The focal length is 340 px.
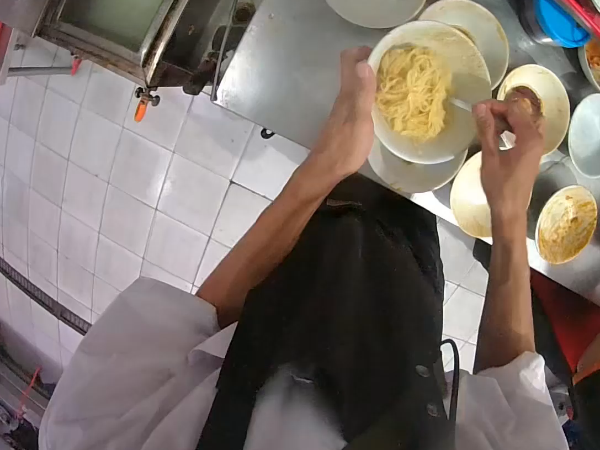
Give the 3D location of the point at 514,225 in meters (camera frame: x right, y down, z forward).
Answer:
(0.217, 0.004, 0.298)

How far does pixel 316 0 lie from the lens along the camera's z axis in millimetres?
446

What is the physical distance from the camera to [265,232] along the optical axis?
346mm

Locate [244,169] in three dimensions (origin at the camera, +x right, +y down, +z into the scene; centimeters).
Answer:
(-24.0, -23.2, 142.3)

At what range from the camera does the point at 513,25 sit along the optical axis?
426 millimetres

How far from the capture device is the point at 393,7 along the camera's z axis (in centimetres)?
42.3

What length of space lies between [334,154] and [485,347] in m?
0.297

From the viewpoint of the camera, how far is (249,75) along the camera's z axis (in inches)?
19.54

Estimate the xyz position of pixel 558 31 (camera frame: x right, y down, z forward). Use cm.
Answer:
(39.9, -30.3, 35.3)

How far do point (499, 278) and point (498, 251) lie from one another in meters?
0.032

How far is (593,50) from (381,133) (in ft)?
1.596

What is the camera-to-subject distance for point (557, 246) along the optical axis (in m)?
0.526

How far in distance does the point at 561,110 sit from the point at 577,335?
23.01 inches

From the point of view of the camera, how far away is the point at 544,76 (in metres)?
0.413

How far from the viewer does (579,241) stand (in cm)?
50.7

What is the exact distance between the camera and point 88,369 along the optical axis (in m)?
0.212
